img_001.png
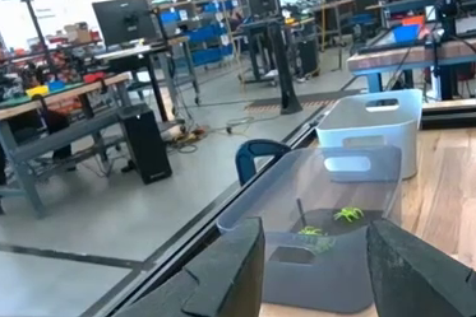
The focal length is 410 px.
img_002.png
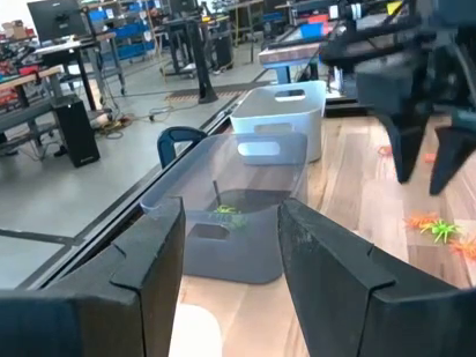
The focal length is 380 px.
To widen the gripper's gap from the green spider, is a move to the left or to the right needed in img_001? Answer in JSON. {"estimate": "left"}
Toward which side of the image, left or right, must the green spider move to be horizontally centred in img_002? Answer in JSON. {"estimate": "left"}
